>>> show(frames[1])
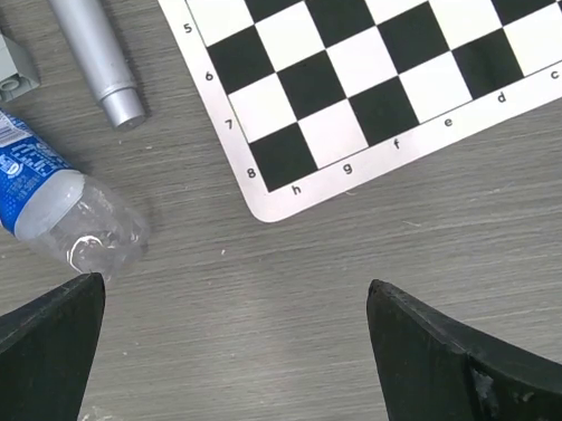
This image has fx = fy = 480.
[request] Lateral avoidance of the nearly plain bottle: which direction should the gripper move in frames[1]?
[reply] right
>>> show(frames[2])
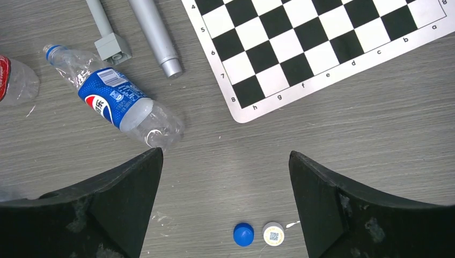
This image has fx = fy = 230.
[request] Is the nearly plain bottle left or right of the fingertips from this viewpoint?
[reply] left
